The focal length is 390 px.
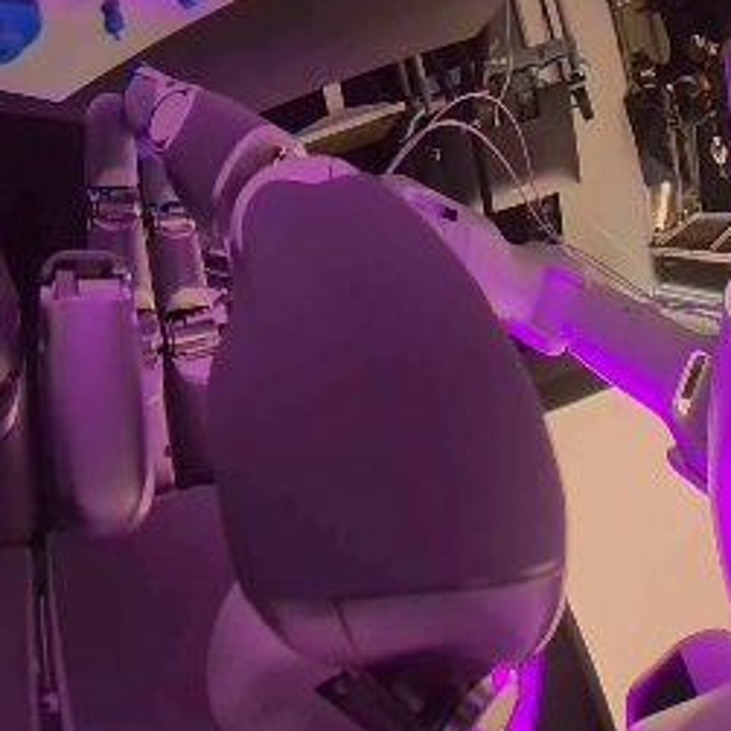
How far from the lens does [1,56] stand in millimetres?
130

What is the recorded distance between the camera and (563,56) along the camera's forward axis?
120.5 cm

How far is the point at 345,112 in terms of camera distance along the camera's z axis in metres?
1.594

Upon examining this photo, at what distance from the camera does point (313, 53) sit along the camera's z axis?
17.76 inches

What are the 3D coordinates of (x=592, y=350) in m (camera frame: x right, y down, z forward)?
(0.292, -0.002, 0.478)

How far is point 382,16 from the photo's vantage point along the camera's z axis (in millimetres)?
405

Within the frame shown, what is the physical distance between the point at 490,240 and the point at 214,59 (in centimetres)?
34.0

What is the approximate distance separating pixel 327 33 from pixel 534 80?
133.0 centimetres

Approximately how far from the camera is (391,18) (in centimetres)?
42.2

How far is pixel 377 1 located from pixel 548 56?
48.42 inches

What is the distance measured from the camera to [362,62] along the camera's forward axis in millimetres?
568

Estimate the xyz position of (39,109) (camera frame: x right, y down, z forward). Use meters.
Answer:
(-0.328, -0.202, 0.262)

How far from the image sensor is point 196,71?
35.9 cm

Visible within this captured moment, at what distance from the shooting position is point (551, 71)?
1361 mm

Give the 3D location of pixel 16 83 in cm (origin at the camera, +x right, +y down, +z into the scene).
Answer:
(-27.5, -17.5, 18.8)
